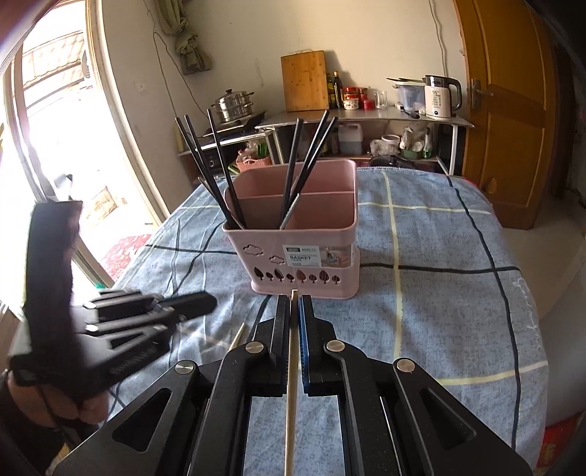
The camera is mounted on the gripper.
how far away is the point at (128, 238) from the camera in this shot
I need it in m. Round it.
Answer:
roughly 2.05 m
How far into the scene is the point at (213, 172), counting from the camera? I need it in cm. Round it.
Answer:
roughly 151 cm
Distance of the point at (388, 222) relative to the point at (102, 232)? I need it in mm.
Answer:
roughly 3703 mm
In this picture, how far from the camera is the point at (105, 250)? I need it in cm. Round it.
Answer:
roughly 203 cm
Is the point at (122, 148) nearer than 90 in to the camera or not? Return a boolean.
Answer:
true
